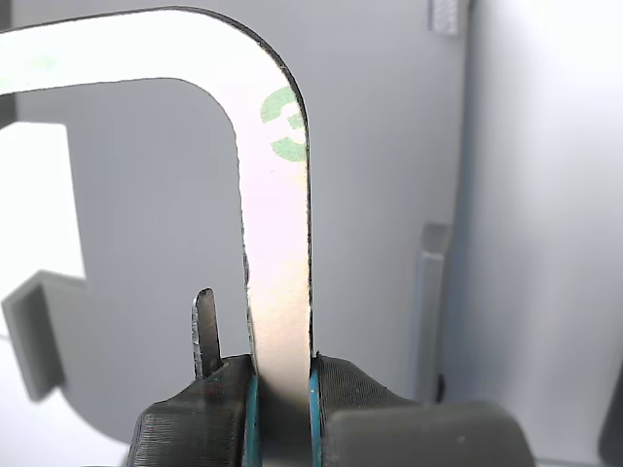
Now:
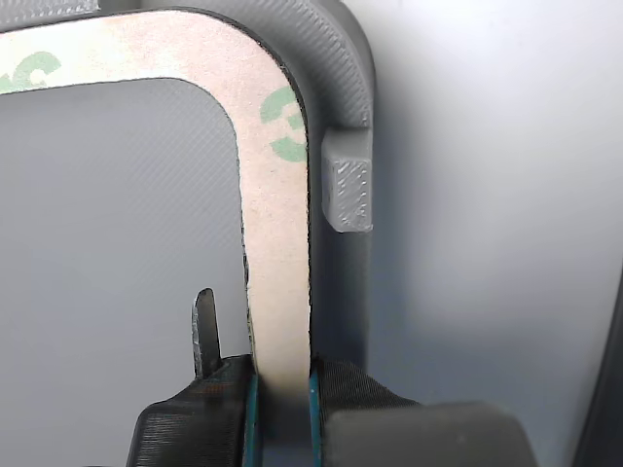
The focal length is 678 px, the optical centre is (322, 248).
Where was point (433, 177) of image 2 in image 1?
[523, 42]
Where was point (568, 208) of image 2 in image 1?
out of view
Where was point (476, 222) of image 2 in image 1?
[555, 81]
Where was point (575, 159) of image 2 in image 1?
out of view
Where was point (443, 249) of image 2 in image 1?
[529, 100]
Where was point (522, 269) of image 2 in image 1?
[591, 126]
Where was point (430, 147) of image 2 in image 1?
[521, 19]
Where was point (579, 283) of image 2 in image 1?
out of view
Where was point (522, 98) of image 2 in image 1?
out of view
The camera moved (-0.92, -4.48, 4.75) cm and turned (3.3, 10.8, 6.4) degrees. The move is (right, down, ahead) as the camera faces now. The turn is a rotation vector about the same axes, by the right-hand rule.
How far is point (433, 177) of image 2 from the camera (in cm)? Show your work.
In image 1: (523, 42)
Lens distortion: too large to triangulate
Depth by eye ≈ 17.7 cm
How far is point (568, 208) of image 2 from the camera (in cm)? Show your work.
In image 1: out of view, so can't triangulate
Depth by eye ≈ 17.8 cm
